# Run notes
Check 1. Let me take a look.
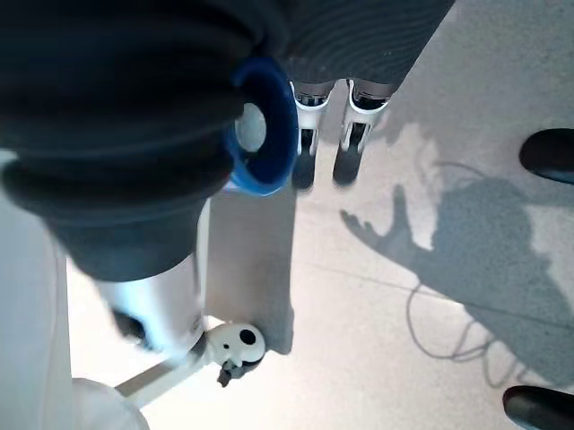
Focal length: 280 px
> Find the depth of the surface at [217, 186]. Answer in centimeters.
7.0 centimetres
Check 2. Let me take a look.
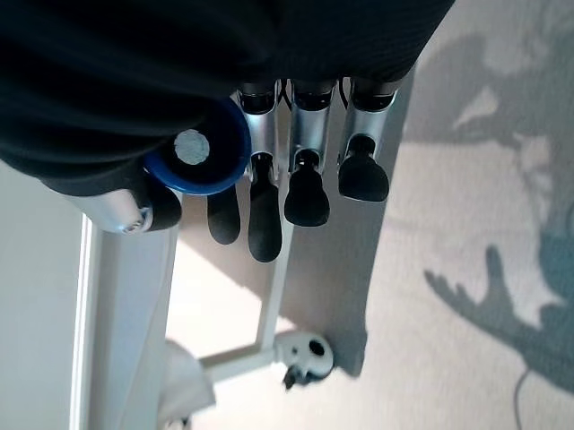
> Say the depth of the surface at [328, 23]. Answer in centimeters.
6.4 centimetres
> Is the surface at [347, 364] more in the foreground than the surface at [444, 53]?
no
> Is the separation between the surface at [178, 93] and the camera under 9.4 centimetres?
yes
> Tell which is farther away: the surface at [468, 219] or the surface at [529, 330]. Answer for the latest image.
the surface at [468, 219]
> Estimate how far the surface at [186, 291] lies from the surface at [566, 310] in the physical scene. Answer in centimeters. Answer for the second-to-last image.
55.3 centimetres
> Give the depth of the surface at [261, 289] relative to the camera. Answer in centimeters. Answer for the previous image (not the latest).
69.3 centimetres
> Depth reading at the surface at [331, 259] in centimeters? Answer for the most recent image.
68.7 centimetres
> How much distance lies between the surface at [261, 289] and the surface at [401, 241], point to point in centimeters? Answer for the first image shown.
34.2 centimetres
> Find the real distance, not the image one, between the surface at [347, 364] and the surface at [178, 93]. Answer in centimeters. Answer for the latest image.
69.8 centimetres
